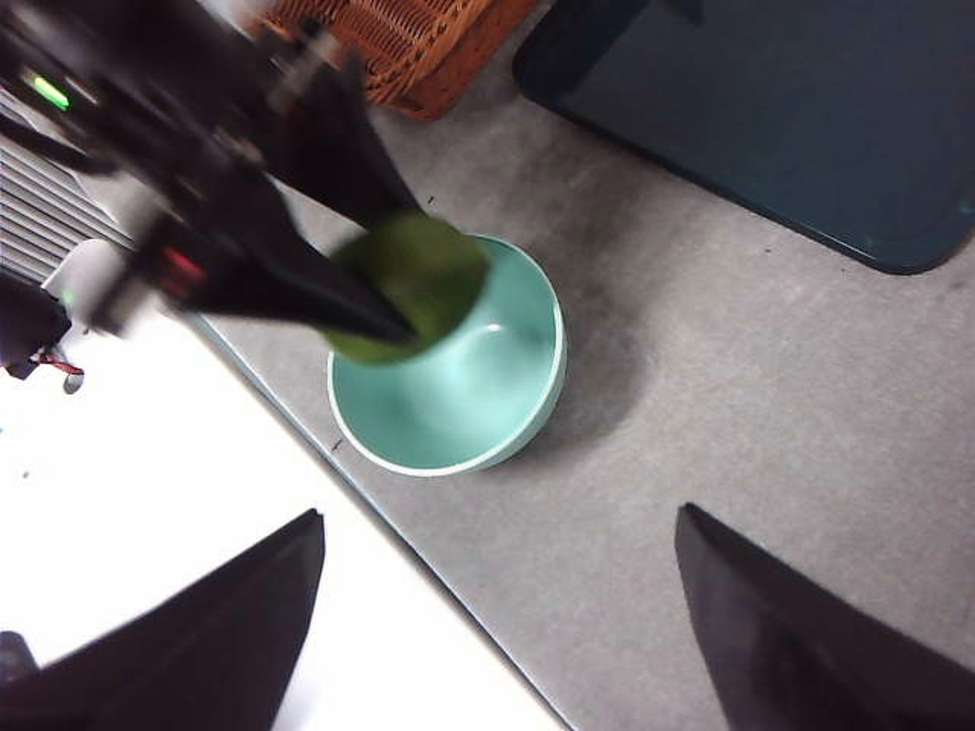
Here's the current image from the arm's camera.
how much do we shift the wrist sideways to center the fingers on the teal bowl at (451, 410)
(in mm) No need to be exact. Return JSON. Count right as positive.
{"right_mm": -26}
Given the gripper's current pointing direction, how far ahead of the fingertips is the teal bowl at (451, 410)? (in mm) No need to be exact. Return JSON.
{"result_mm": 223}
